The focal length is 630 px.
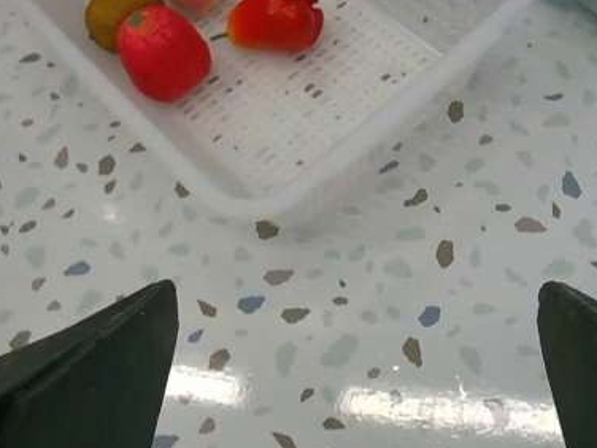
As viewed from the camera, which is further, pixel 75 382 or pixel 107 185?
pixel 107 185

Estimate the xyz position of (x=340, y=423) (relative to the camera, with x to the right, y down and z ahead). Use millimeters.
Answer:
(26, 122, 382)

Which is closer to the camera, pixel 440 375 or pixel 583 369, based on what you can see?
pixel 583 369

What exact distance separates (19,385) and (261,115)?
42.2 centimetres

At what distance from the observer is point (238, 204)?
0.344 metres

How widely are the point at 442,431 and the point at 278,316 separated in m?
0.129

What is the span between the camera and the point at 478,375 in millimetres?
377

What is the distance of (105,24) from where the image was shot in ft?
1.684

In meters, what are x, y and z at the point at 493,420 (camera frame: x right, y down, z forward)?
(0.116, 0.118, 0.364)

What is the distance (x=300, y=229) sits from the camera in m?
0.448

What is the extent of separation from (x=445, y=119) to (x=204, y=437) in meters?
0.281

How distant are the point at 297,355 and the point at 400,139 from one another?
172 millimetres

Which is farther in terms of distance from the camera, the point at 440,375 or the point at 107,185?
the point at 107,185

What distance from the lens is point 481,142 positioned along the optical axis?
0.452 meters

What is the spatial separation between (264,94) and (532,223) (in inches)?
9.13

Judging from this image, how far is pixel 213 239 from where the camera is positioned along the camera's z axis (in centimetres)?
45.9

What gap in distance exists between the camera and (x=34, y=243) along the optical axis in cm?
48.8

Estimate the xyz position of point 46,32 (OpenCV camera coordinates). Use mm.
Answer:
(-168, -128, 434)

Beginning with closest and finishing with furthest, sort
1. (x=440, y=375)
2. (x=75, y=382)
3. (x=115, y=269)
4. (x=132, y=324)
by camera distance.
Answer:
(x=75, y=382)
(x=132, y=324)
(x=440, y=375)
(x=115, y=269)

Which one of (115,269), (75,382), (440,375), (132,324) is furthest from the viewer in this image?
(115,269)

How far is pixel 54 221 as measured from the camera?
49.4 centimetres

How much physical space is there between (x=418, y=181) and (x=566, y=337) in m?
0.330

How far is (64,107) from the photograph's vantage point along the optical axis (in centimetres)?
54.6
